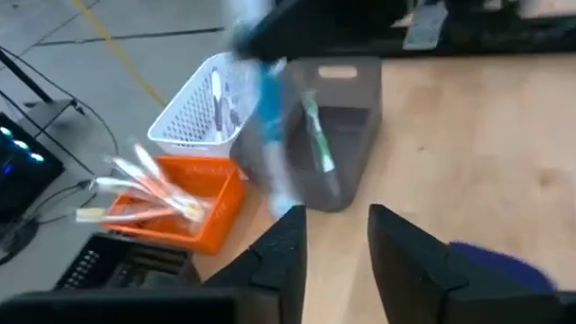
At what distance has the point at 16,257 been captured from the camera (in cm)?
182.2

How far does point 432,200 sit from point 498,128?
0.13 m

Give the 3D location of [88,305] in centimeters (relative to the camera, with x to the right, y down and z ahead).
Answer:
(-2.1, 1.5, 3.7)

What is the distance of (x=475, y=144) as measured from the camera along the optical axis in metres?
0.39

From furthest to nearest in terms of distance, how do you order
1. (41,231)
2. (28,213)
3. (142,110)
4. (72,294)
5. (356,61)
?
(142,110) > (28,213) > (41,231) > (356,61) > (72,294)

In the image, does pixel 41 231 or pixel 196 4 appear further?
pixel 196 4

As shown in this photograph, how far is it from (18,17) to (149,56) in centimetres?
391.3

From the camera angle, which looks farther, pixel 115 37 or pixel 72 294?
pixel 115 37

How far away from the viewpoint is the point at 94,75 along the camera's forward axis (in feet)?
10.21

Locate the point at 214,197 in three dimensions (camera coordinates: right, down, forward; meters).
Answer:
(-0.097, 0.047, 0.463)

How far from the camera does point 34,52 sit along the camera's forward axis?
4.13 meters

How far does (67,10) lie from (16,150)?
379.9cm

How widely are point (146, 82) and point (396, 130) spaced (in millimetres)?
2651

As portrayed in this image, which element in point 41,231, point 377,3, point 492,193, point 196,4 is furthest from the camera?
point 196,4

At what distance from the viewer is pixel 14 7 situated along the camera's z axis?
549.4 cm

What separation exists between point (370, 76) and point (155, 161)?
11.98 inches

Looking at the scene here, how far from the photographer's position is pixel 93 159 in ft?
7.25

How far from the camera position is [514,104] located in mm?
407

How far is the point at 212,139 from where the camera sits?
52.7 centimetres

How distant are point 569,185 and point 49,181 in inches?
101.92

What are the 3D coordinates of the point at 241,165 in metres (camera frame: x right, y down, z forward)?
(-0.051, 0.004, 0.388)

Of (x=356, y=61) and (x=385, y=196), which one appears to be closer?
(x=385, y=196)

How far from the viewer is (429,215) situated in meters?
0.35
